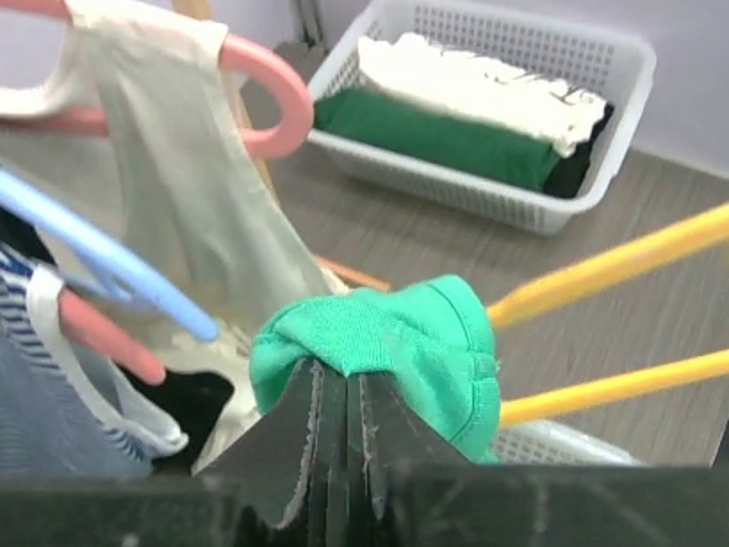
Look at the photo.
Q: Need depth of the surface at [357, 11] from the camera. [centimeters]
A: I'd estimate 97.7 centimeters.
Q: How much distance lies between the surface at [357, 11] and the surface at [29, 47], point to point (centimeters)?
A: approx 46.4 centimeters
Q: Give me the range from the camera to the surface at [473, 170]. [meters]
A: Estimated at 0.719 meters.
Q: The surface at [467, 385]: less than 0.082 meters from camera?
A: no
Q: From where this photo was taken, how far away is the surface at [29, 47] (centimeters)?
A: Roughly 67.0 centimeters from the viewpoint.
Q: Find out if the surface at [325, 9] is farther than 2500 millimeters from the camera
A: no
